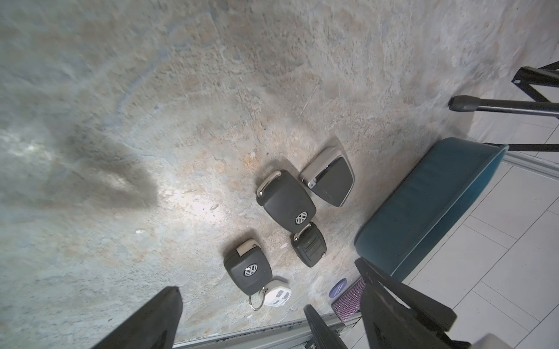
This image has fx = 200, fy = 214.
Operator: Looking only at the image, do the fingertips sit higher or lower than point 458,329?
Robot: higher
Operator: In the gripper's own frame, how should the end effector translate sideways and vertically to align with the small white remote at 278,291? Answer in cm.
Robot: right by 0.8 cm, then down by 11.9 cm
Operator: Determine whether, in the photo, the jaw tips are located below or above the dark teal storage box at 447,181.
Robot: below
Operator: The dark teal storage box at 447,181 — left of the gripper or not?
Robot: no
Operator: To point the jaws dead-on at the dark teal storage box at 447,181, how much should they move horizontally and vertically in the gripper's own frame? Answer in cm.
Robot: right by 23.0 cm, then down by 2.5 cm
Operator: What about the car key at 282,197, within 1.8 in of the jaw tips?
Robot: no
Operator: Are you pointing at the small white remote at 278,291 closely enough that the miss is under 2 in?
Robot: no
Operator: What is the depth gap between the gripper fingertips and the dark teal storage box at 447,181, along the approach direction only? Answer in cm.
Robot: around 16.6 cm
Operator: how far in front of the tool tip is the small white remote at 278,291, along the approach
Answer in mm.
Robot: around 86 mm
